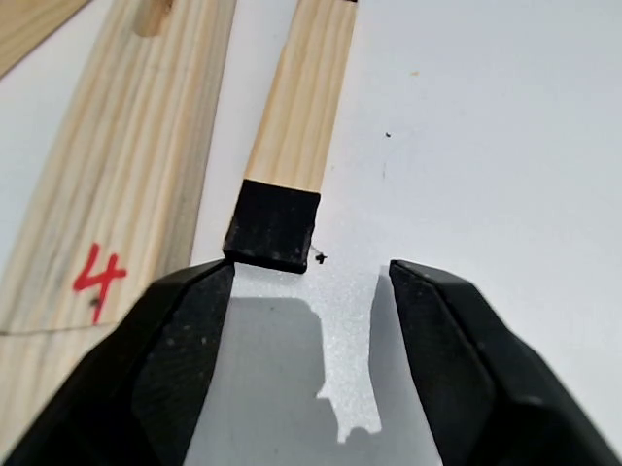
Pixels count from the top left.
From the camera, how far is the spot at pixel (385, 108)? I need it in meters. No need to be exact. roughly 0.14 m
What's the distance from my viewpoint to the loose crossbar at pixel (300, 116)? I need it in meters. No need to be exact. roughly 0.12 m
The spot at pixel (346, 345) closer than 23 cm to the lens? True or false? true
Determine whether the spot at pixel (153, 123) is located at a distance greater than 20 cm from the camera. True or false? false
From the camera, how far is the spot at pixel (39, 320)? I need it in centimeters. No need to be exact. roughly 8 cm
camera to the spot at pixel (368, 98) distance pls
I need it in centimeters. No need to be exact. roughly 14 cm
